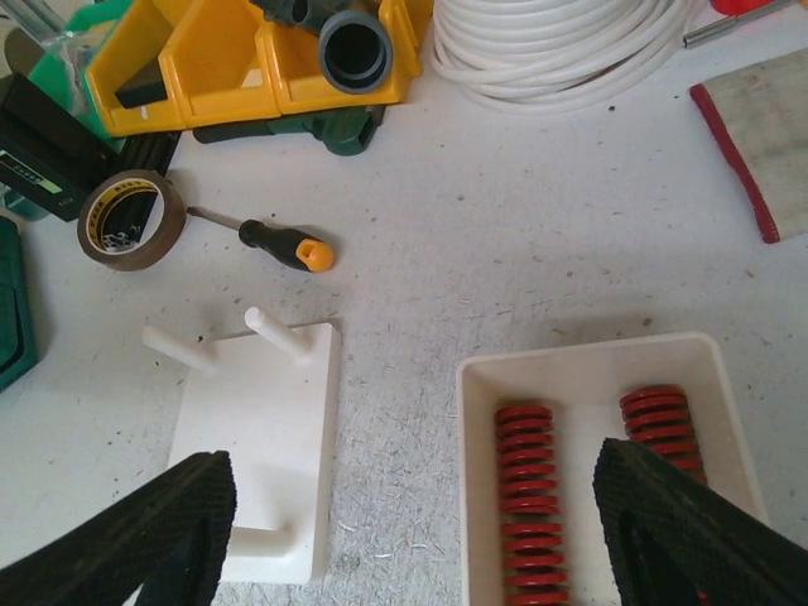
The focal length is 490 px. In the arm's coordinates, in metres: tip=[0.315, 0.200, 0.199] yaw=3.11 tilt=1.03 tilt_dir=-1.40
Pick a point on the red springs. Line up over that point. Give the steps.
Red springs: pixel (527, 499)
Spot straight below the gripper: (519, 535)
Gap right in the image: about 0.006 m
Gap up in the image: about 0.015 m
Image right, in the arm's axes = (cos(yaw), sin(yaw)) = (cos(3.11), sin(3.11)) = (-1.000, 0.032)
Image up, in the arm's axes = (-sin(yaw), cos(yaw)) = (-0.032, -1.000)
Move = gap right * image right + gap up * image up = 0.006 * (-1.000, 0.032) + 0.015 * (-0.032, -1.000) = (-0.006, -0.015) m
Target = tip + move = (0.315, 0.200) + (-0.006, -0.015) = (0.309, 0.185) m
Distance to move = sqrt((-0.006)^2 + (-0.015)^2) = 0.016 m
Already lined up (within 0.02 m)? 0.016 < 0.02, so yes
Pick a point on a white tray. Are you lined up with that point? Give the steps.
White tray: pixel (587, 366)
Spot straight below the gripper: (519, 535)
Gap right in the image: about 0.042 m
Gap up in the image: about 0.067 m
Image right, in the arm's axes = (cos(yaw), sin(yaw)) = (cos(3.11), sin(3.11)) = (-1.000, 0.032)
Image up, in the arm's axes = (-sin(yaw), cos(yaw)) = (-0.032, -1.000)
Move = gap right * image right + gap up * image up = 0.042 * (-1.000, 0.032) + 0.067 * (-0.032, -1.000) = (-0.044, -0.066) m
Target = tip + move = (0.315, 0.200) + (-0.044, -0.066) = (0.271, 0.134) m
Distance to move = sqrt((-0.044)^2 + (-0.066)^2) = 0.079 m
Lined up (within 0.02 m)? 0.079 >= 0.02, so no
